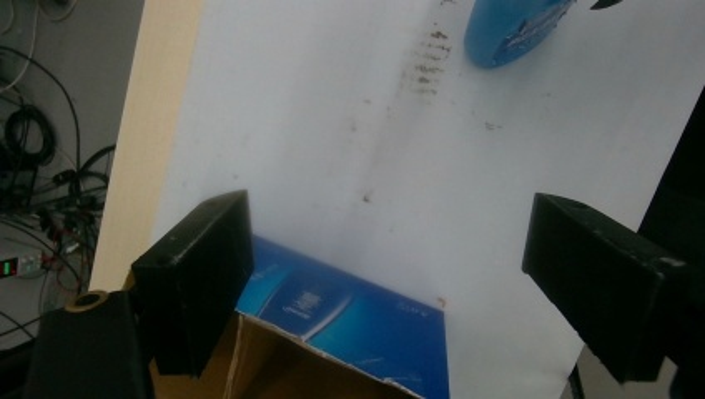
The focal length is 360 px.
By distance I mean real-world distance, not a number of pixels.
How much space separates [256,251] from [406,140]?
0.192 meters

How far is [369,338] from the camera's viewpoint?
0.281 metres

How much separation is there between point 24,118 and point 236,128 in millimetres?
1318

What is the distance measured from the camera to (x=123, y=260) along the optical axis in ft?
1.591

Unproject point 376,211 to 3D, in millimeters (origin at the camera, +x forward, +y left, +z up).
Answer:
(388, -25, -13)

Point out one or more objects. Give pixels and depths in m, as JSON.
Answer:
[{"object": "box", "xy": [350, 320], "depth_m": 0.297}, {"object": "bottle", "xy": [511, 32], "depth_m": 0.255}]

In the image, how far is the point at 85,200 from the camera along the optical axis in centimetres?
122.3

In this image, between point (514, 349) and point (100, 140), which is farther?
point (100, 140)

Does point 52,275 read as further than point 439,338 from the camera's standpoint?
Yes

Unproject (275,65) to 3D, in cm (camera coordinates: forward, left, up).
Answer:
(39.4, 8.5, 14.7)

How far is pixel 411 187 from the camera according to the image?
37.8 centimetres

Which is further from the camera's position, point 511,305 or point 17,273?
point 17,273

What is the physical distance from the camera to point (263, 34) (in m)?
0.393

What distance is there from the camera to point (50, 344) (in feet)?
0.183

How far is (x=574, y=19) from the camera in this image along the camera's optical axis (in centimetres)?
33.2

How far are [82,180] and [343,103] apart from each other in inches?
49.01

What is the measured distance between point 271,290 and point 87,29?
1339 millimetres

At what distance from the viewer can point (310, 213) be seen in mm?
403
